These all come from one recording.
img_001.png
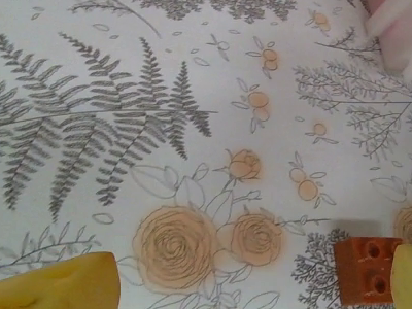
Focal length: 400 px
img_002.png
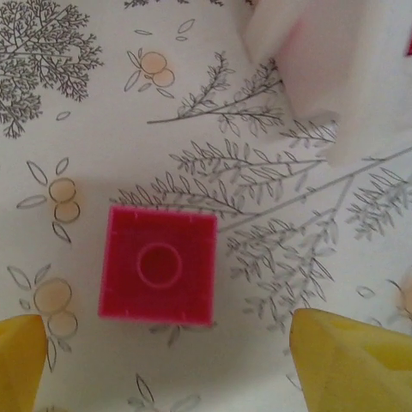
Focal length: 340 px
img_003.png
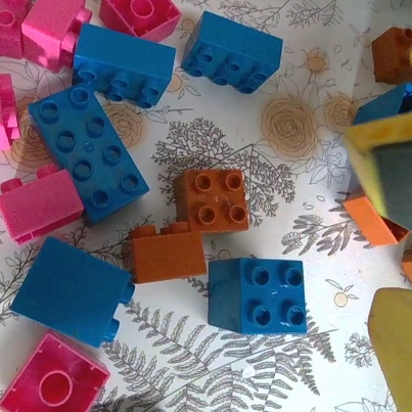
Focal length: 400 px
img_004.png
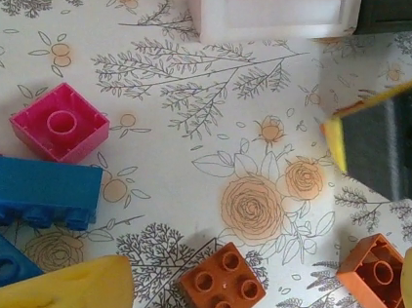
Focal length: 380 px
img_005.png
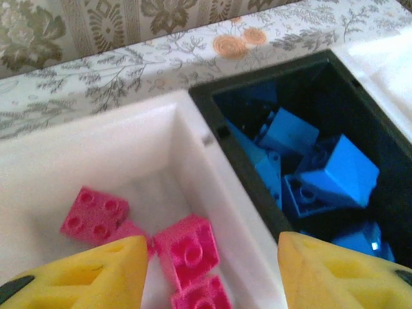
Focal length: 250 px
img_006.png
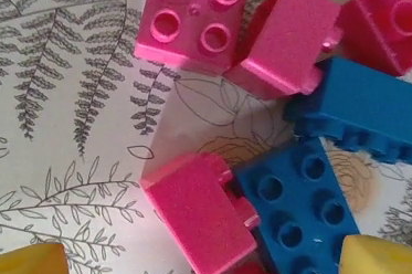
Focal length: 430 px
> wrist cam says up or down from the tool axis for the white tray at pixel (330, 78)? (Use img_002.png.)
To face the white tray at pixel (330, 78) head-on, the arm should shift in its camera frame up.
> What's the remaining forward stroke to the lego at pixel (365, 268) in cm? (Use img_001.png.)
Moving straight along its axis, the tool tip reaches the level of the lego at pixel (365, 268) after 7.6 cm.
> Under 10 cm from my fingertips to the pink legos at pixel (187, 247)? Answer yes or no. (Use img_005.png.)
yes
